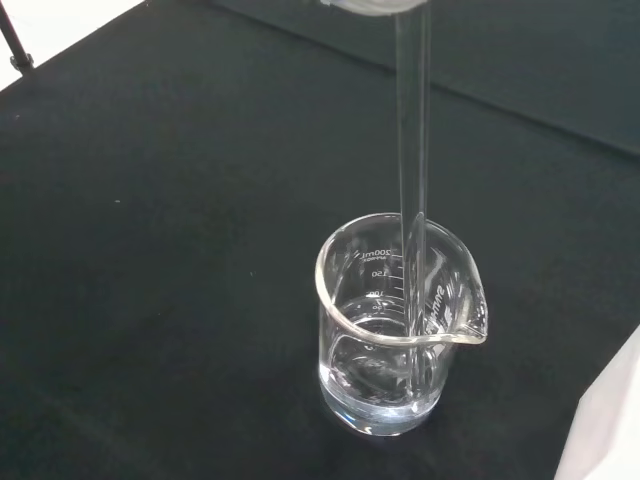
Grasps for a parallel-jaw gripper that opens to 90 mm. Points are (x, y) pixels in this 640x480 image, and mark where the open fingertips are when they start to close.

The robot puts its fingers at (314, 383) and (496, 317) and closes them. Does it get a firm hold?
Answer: Yes

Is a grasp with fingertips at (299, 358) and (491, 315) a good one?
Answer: Yes

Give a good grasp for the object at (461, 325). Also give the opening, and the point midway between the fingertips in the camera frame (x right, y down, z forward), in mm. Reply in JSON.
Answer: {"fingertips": [[295, 295], [497, 336]], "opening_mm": 90, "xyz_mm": [32, 33, 271]}

